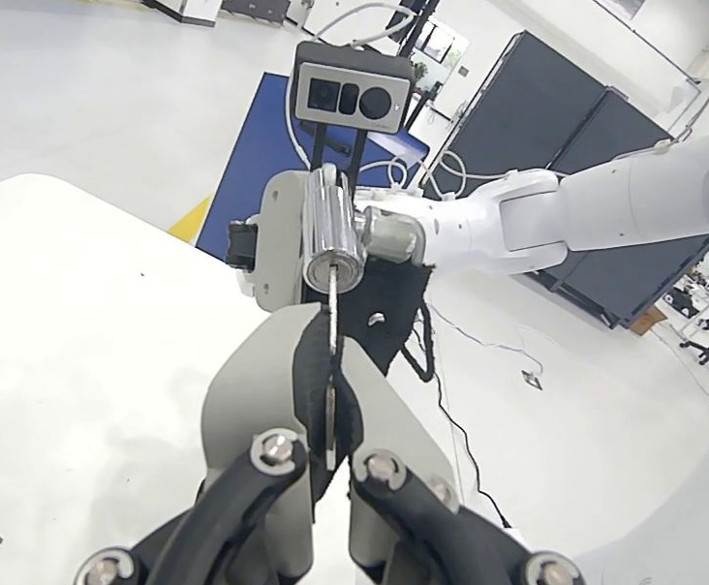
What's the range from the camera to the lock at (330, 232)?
The lock at (330, 232) sits about 15 cm away.
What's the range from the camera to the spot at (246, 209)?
The spot at (246, 209) sits about 123 cm away.
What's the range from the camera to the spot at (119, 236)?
The spot at (119, 236) sits about 67 cm away.
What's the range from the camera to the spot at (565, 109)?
The spot at (565, 109) sits about 359 cm away.
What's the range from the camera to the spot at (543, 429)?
The spot at (543, 429) sits about 235 cm away.
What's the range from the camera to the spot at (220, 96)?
The spot at (220, 96) sits about 408 cm away.
